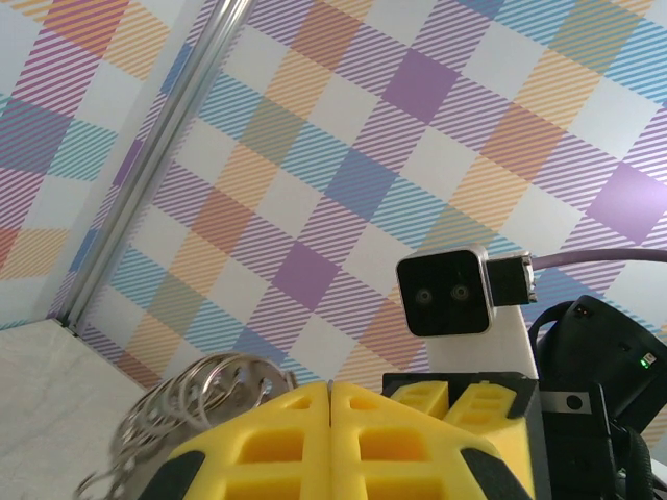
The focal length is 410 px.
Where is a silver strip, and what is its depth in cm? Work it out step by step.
Location: (200, 72)
Opposite edges: (140, 153), (166, 167)
Span in pixels = sqrt((166 - 140)**2 + (167 - 153)**2) = 30 px
Physical span ~ 4.8 cm
Depth = focal length * physical span / span in pixels = 410 * 4.8 / 30 = 65.6 cm
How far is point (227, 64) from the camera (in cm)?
69.7
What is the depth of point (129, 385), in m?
0.66
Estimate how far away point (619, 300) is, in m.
0.59
